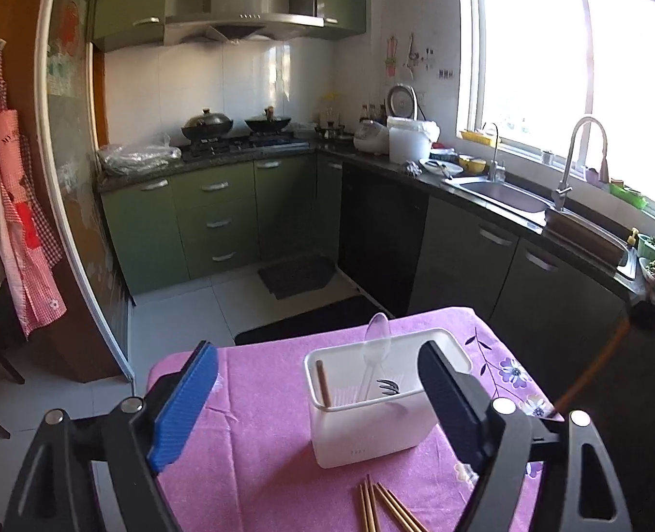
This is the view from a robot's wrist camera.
[request] Of the two, pixel (108, 380) and pixel (280, 258), which one is farther back? Reply in plain English.
[reply] Pixel (280, 258).
[request] how far away is the dark floor mat at (296, 276) from the camera in this shot
I need it in millimetres. Reply in plain English.
[reply] Roughly 1885 mm.
[request] Quick check: how far is the pink flowered tablecloth at (267, 494) from pixel (136, 99) (millimetres)? Reply in plain English.
[reply] Looks like 2114 mm.
[request] Depth of the black fork from the viewer (millimetres)? Reply in plain English.
[reply] Close to 245 mm.
